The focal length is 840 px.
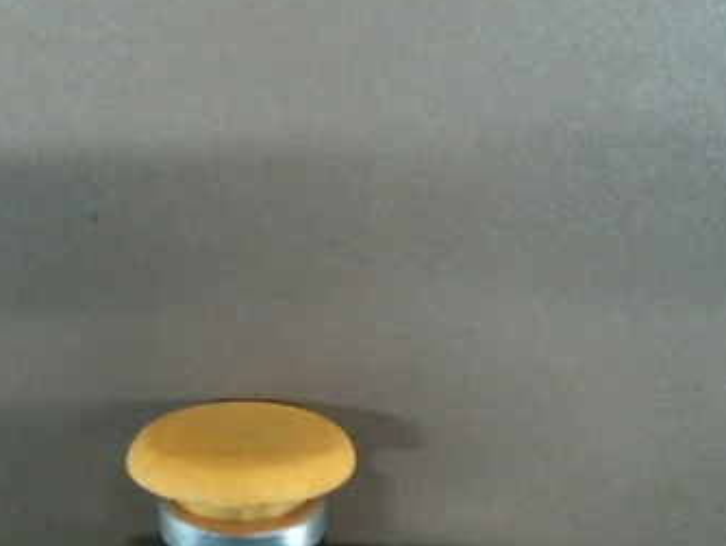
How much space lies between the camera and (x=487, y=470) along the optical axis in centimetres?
16.2

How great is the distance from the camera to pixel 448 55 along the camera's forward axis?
5.94 inches

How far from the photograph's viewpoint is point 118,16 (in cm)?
14.7

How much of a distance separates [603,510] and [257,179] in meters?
0.090

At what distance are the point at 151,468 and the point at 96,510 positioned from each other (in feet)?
0.115

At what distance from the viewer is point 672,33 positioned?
0.149 metres

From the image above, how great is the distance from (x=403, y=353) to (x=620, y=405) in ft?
0.134

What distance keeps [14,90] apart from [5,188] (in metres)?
0.018

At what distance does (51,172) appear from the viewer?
150 millimetres

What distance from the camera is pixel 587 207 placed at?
0.154 metres

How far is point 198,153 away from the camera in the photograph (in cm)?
15.0

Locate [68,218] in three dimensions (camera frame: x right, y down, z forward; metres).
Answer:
(-0.055, -0.010, 0.151)

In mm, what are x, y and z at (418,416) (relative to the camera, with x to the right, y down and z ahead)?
(10, 27, 161)

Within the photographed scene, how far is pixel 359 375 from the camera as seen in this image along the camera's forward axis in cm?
16.0

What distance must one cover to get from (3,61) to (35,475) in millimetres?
79

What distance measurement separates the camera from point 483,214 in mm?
155

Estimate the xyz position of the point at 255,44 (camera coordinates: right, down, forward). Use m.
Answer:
(-0.019, -0.040, 0.150)

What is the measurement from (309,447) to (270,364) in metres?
0.024
